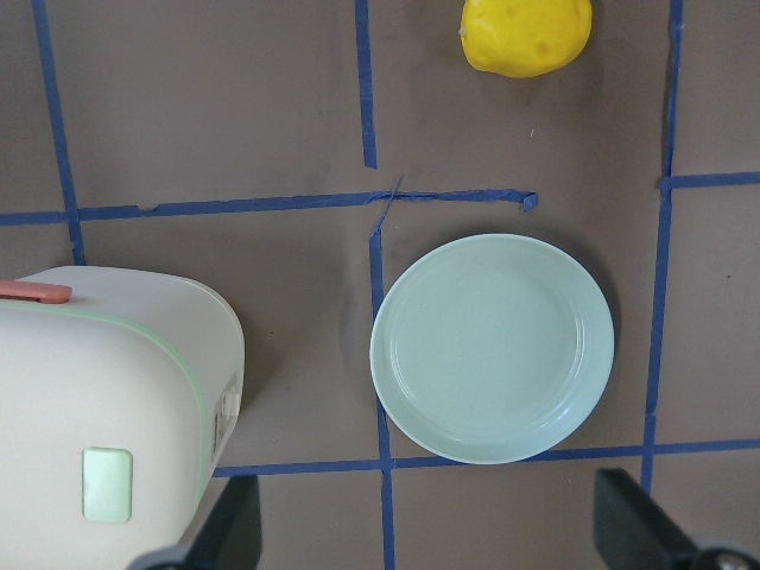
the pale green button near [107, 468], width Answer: 2.6 centimetres
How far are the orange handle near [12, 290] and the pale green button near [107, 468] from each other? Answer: 11.8 centimetres
